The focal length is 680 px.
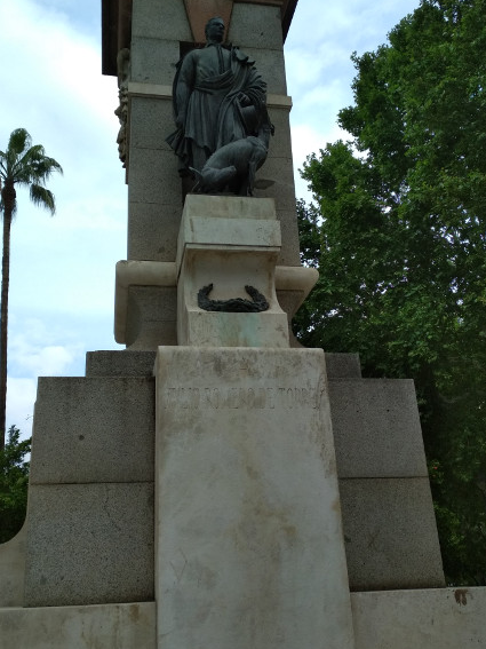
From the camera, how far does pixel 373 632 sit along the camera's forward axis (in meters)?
4.67

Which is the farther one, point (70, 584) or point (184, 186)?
point (184, 186)

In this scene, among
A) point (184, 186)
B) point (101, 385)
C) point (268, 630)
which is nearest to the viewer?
point (268, 630)

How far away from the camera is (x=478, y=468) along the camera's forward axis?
17.1 metres

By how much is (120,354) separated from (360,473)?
7.18 ft

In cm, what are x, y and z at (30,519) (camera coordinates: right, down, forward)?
(-148, 135, 470)

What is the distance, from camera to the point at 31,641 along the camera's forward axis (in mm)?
4304

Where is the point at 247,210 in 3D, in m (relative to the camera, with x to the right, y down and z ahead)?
(0.04, -0.98, 5.76)

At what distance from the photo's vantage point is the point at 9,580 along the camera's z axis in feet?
16.3

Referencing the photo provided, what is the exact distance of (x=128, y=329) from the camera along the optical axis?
255 inches

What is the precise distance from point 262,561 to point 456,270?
46.5 feet

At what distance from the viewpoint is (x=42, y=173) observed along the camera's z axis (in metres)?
28.0

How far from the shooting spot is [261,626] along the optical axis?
14.3 ft

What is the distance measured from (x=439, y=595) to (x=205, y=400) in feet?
7.12

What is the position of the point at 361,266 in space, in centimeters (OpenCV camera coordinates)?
(336, -165, 1911)

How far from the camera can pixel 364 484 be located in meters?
5.38

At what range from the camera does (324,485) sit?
4.82 metres

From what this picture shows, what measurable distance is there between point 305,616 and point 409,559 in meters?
1.15

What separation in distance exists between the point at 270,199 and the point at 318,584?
3.11 metres

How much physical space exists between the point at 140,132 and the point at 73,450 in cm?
357

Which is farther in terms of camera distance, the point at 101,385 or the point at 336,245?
the point at 336,245

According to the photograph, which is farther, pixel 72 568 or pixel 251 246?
pixel 251 246

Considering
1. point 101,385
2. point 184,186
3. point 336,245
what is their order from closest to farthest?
point 101,385
point 184,186
point 336,245
